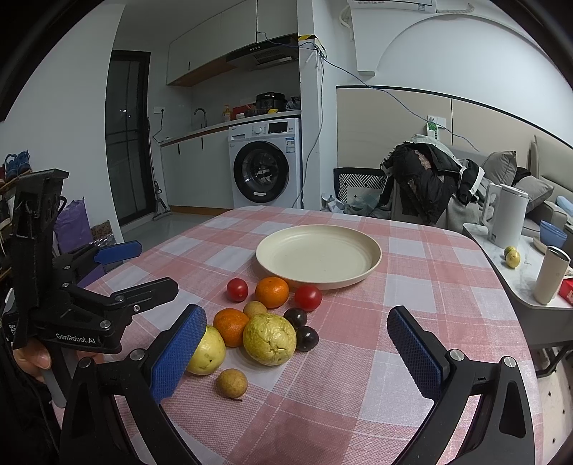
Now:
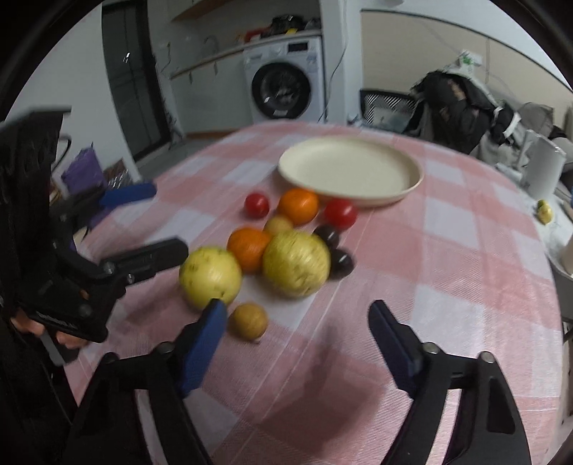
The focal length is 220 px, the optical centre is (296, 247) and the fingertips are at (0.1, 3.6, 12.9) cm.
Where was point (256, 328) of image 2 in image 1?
[237, 389]
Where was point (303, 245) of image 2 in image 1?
[275, 324]
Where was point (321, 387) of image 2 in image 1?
[294, 434]
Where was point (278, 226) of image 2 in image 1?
[255, 309]
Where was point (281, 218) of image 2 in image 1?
[258, 302]
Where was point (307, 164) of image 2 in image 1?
[281, 254]
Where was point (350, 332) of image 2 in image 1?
[317, 391]
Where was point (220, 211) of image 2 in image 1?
[205, 293]
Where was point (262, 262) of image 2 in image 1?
[242, 338]
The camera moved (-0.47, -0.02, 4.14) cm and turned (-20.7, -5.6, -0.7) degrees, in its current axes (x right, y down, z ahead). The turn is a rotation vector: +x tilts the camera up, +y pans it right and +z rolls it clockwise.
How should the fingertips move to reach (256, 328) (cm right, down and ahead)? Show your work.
Match in image 1: (237, 389)
Lens distortion: too large to triangulate
Estimated depth ≈ 13.1 cm
Right of the camera ≈ -2.5 cm
Down from the camera ≈ 5.2 cm
From the fingertips = (right, down, depth) − fingertips = (-2.5, 5.2, 13.1) − (0.1, 3.6, 12.9) = (-2.6, 1.6, 0.2) cm
Would the fingertips close on that exact spot? maybe
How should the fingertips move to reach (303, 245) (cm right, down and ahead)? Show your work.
Match in image 1: (275, 324)
Lens distortion: small
Corrected for the turn = (275, 324) rotated by (20.7, 5.6, 0.7) degrees = (297, 241)
Parallax in x = 297 − 303 = -6 px, too small to triangulate
Estimated depth ≈ 14.2 cm
Right of the camera = (x − centre x) × depth / focal length = (303 − 296) × 14.2 / 220 = 0.5 cm
Down from the camera = (y − centre y) × depth / focal length = (245 − 247) × 14.2 / 220 = -0.1 cm
From the fingertips = (right, down, depth) − fingertips = (0.5, -0.1, 14.2) − (0.1, 3.6, 12.9) = (0.4, -3.7, 1.3) cm
Would the fingertips close on that exact spot? no
